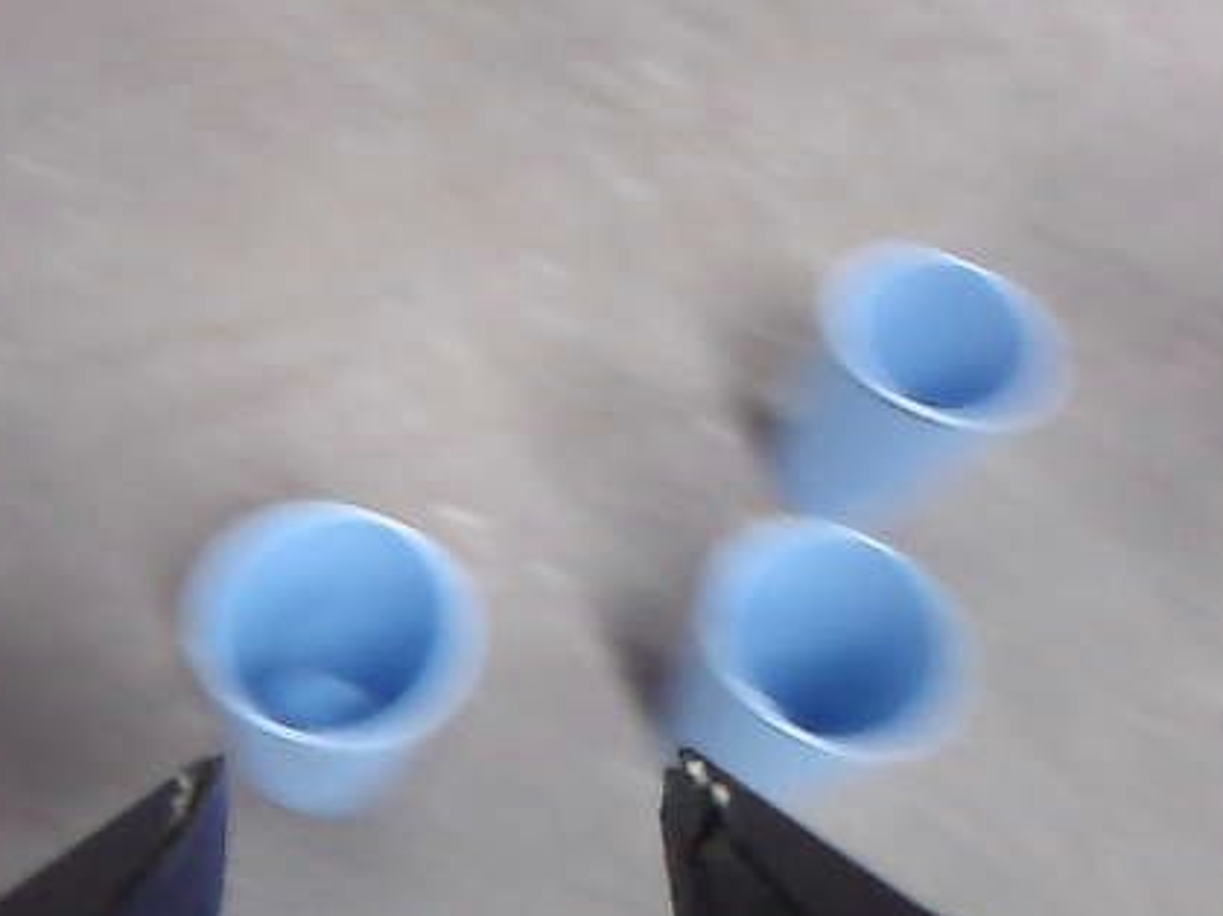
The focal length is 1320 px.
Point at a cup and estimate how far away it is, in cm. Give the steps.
Position in the image: (941, 360)
Edge pixels: (882, 523), (970, 263)
Apparent size = sqrt((970 - 882)^2 + (523 - 263)^2) = 274 px
Actual size: about 11.8 cm
Depth = focal length * actual size / apparent size = 1320 * 11.8 / 274 = 56.8 cm
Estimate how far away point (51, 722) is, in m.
0.498
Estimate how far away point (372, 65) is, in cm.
70.2
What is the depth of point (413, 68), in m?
0.705
